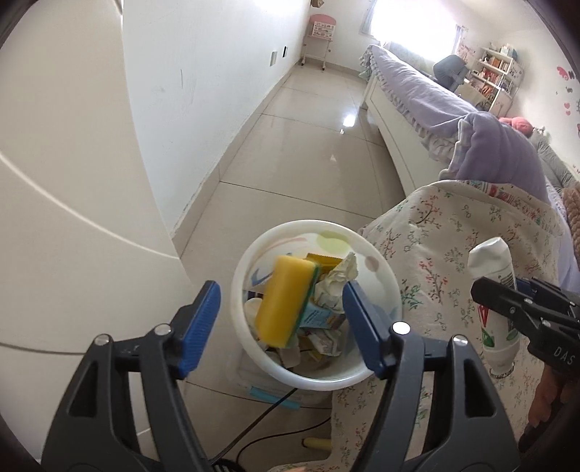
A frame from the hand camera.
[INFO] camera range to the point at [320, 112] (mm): 1237
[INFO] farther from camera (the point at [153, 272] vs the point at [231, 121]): point at [231, 121]
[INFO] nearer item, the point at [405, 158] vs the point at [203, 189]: point at [203, 189]
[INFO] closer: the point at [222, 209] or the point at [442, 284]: point at [442, 284]
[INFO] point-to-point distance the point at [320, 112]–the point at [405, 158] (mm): 676
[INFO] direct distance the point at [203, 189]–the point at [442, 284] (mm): 599
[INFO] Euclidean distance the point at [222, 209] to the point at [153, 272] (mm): 443
